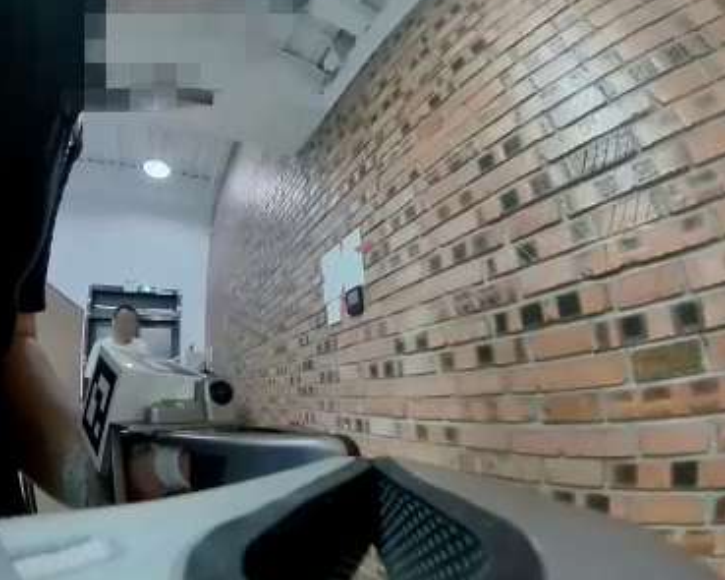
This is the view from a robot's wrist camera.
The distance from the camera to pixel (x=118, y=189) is 5.08 m.
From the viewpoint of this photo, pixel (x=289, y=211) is 1.73 m away.
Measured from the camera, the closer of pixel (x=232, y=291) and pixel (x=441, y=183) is pixel (x=441, y=183).
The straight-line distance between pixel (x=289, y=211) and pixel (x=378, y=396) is 1.26 m.
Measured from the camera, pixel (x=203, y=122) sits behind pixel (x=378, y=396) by 0.61 m.
